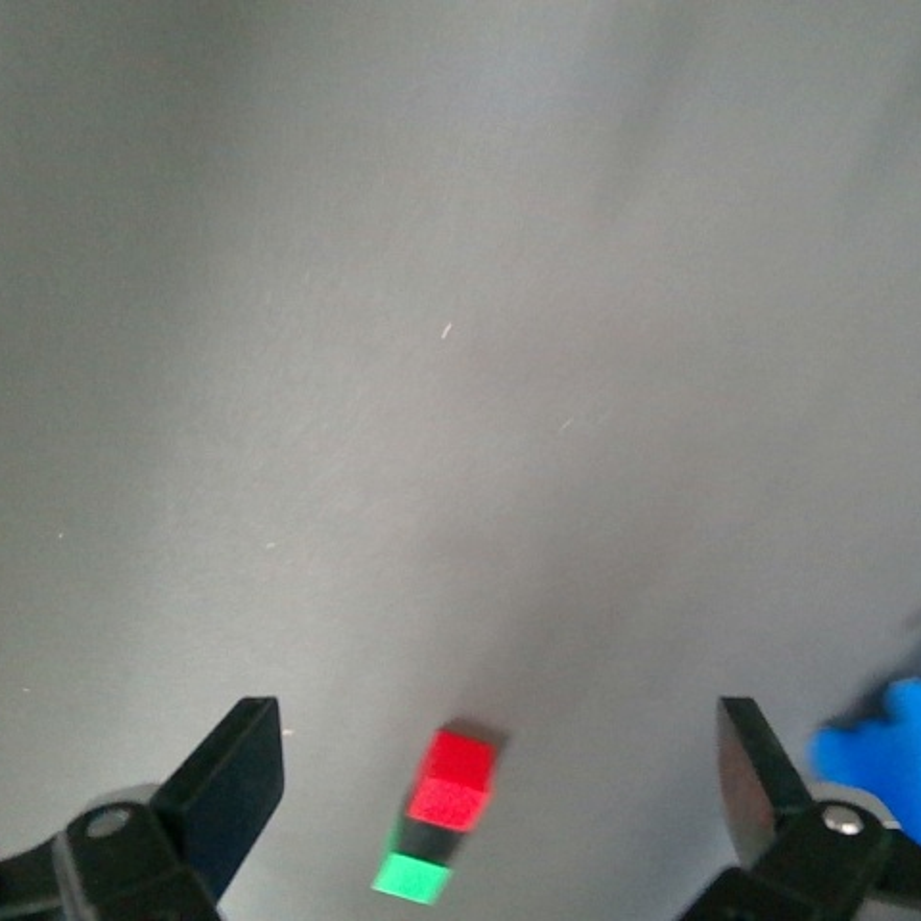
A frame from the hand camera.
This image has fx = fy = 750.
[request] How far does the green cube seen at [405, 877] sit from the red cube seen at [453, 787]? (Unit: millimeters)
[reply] 85mm
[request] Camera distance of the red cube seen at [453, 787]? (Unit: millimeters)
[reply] 389mm
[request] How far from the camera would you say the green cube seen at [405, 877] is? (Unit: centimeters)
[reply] 42.6cm
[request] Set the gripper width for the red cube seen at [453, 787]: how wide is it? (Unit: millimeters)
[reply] 40mm
